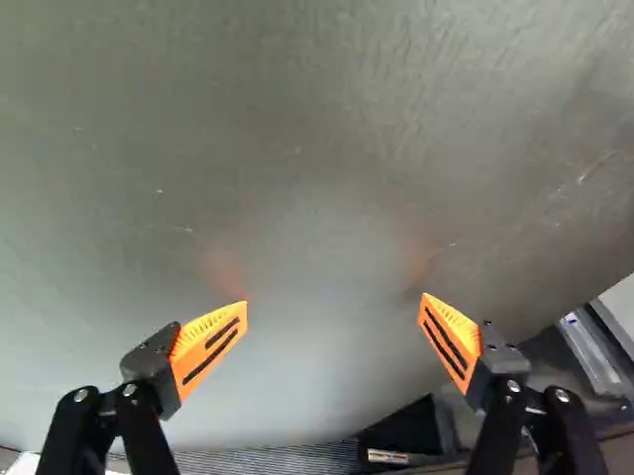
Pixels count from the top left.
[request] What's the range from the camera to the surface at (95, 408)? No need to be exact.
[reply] About 9 centimeters
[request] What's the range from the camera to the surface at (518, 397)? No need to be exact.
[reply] About 10 centimeters
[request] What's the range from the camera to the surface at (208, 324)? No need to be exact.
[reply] About 14 centimeters
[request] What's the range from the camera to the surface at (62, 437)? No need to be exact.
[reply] About 8 centimeters
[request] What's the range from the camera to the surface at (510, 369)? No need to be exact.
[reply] About 11 centimeters
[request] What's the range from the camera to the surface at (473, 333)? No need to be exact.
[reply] About 13 centimeters
